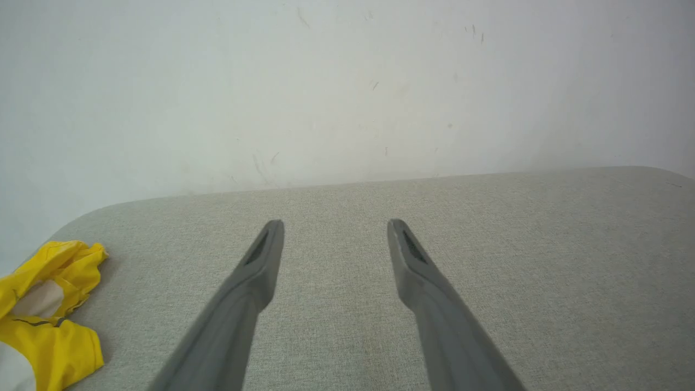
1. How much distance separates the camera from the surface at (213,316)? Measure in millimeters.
63
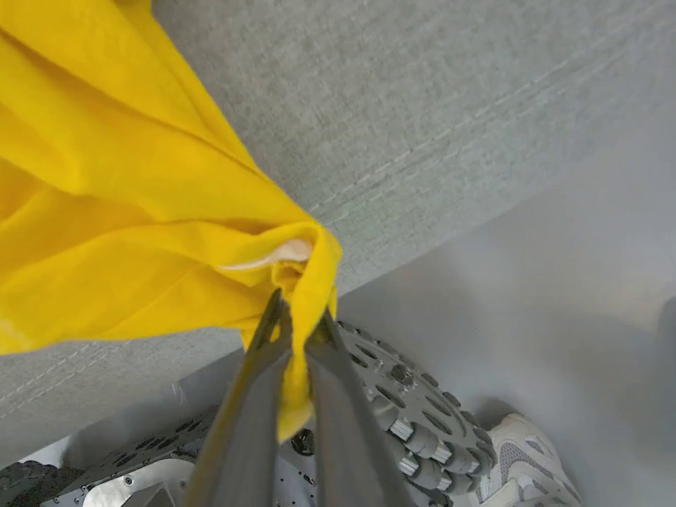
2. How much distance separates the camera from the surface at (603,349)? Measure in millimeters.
397
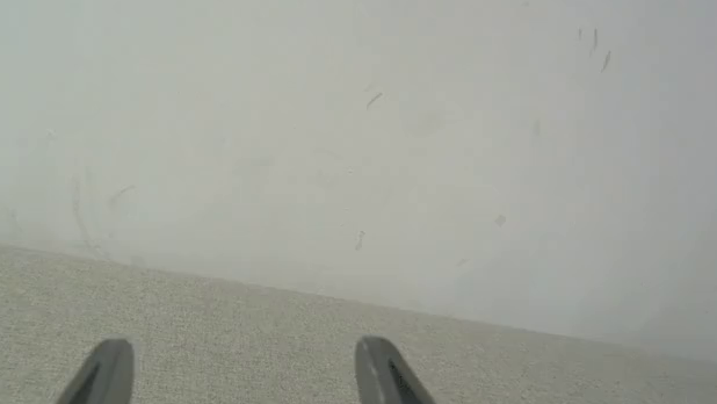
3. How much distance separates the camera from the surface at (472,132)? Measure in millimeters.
539
